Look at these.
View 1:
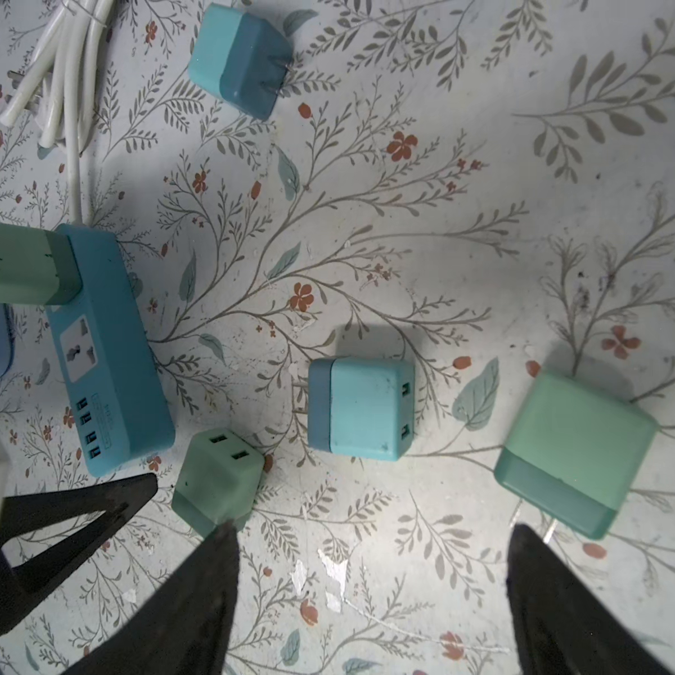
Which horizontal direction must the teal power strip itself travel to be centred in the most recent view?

right

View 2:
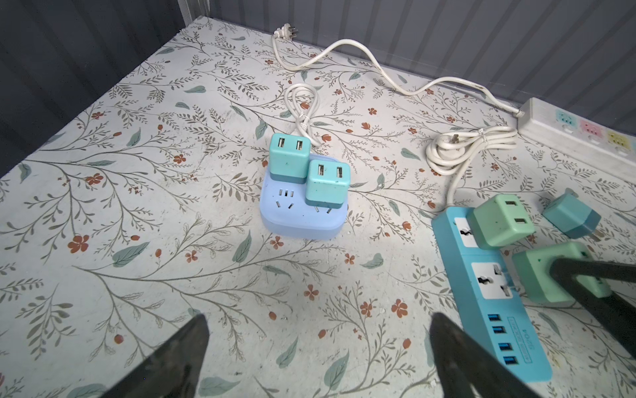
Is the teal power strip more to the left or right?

right

